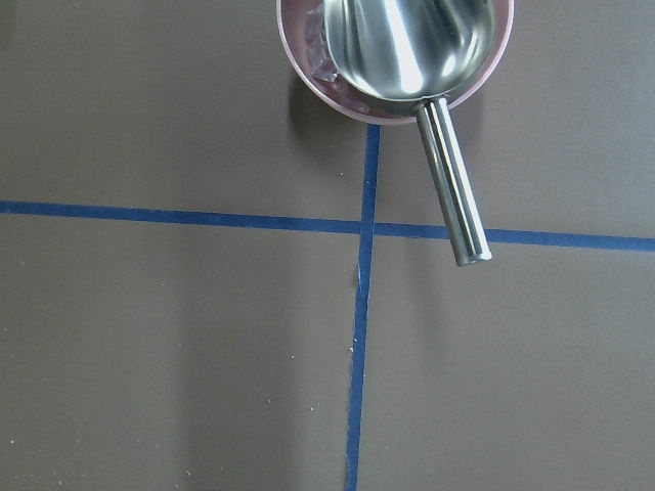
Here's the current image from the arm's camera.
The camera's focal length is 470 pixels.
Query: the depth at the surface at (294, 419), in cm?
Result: I'd estimate 37.1 cm.
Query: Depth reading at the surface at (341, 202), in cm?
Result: The depth is 37.0 cm.
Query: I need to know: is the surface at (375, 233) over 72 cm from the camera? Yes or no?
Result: No
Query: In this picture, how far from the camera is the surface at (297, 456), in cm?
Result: Approximately 37.1 cm.
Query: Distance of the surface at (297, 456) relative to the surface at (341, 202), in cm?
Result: It comes to 20.3 cm.
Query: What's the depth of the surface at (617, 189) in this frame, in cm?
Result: It's about 36.2 cm away.
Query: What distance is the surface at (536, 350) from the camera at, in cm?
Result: Approximately 36.4 cm.
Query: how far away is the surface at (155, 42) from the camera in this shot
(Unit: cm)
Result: Approximately 37.6 cm.
